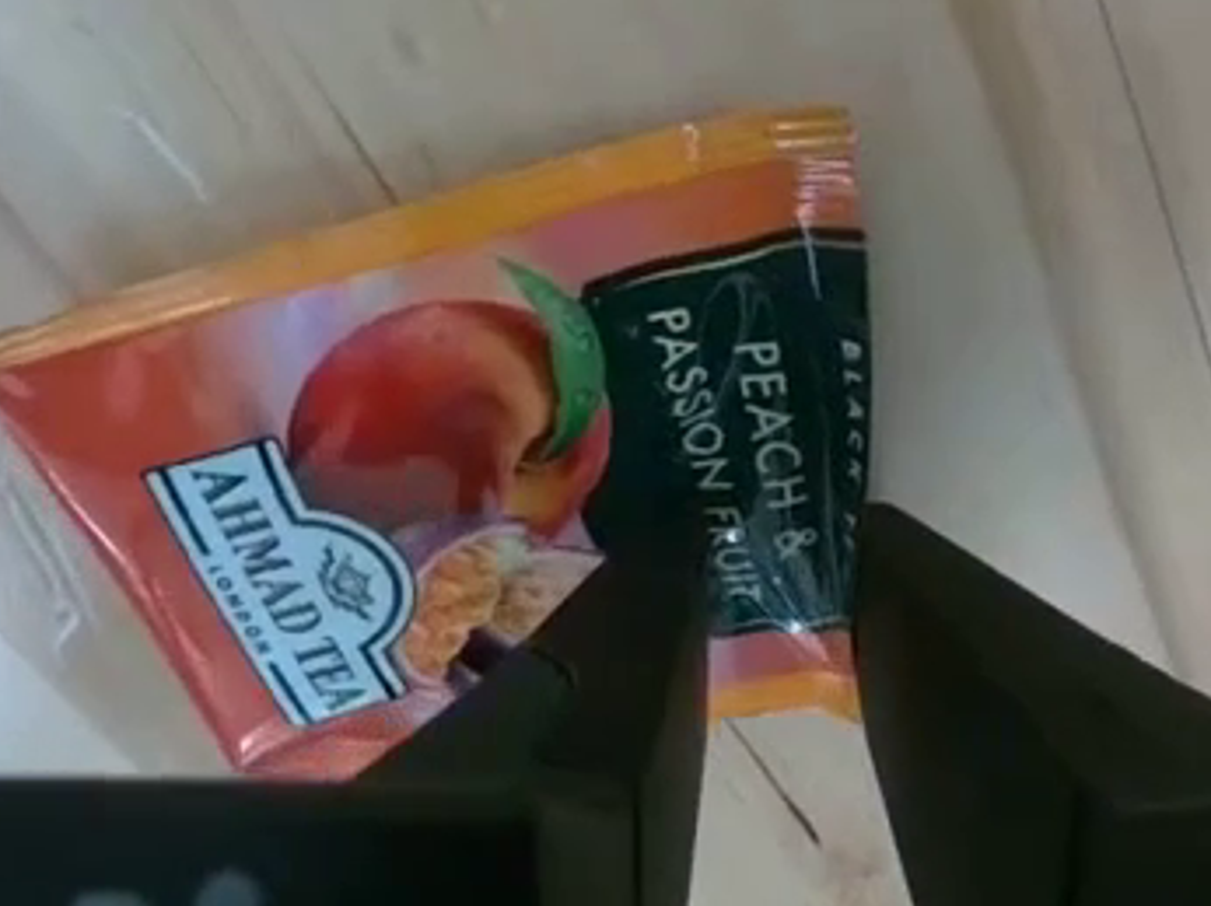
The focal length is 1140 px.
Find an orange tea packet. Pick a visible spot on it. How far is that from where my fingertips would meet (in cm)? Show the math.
Where the fingertips would meet: at (781, 541), depth ≈ 10.9 cm
Orange tea packet: at (358, 428), depth ≈ 9.7 cm
Ahead = object depth - fingertip depth = 9.7 - 10.9 = -1.2 cm
Right of the fingertips ≈ -3.7 cm
Down from the fingertips ≈ -1.2 cm
Total distance = √(ahead² + right² + down²) = √((-1.2)² + (-3.7)² + (-1.2)²) = 4.1 cm
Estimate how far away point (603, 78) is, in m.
0.090
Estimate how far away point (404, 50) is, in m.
0.089
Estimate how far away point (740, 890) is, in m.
0.139
